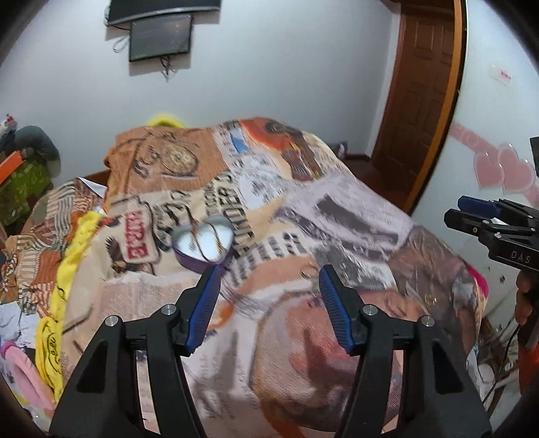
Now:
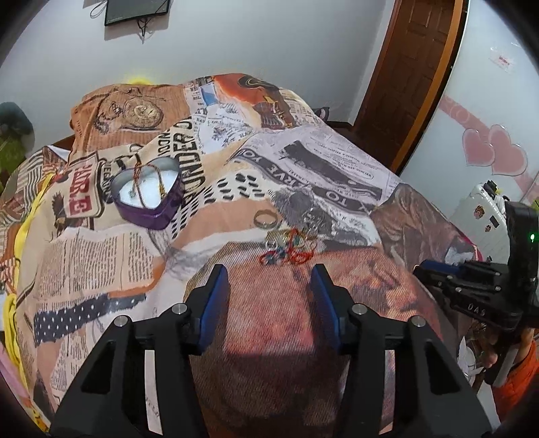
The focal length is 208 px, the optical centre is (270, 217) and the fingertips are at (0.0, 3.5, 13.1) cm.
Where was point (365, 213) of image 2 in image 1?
[383, 260]
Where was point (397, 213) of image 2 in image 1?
[411, 254]
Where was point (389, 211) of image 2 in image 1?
[404, 254]
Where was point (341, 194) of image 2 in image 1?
[364, 245]
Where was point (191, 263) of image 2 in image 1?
[258, 307]
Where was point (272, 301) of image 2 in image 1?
[319, 331]
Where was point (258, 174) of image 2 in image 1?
[299, 232]
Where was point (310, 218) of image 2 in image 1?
[342, 268]
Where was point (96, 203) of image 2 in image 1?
[153, 250]
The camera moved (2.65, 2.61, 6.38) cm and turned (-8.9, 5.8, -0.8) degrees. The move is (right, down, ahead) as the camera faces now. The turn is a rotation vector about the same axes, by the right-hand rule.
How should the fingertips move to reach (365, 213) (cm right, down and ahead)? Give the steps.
In image 1: (383, 260)
Lens distortion: too large to triangulate
Depth ~ 20.1 cm
Right of the camera ~ 9.9 cm
Down from the camera ~ -0.4 cm
Offset = (right, down, depth) - fingertips = (9.9, -0.4, 20.1) - (0.0, 3.5, 13.1) = (9.9, -3.9, 7.0) cm
If I closed now, would that point be between the fingertips? no
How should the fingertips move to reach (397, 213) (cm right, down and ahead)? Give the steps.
In image 1: (411, 254)
Lens distortion: too large to triangulate
Depth ~ 24.6 cm
Right of the camera ~ 17.5 cm
Down from the camera ~ -0.5 cm
Offset = (right, down, depth) - fingertips = (17.5, -0.5, 24.6) - (0.0, 3.5, 13.1) = (17.5, -4.0, 11.5) cm
If I closed now, would that point be between the fingertips? no
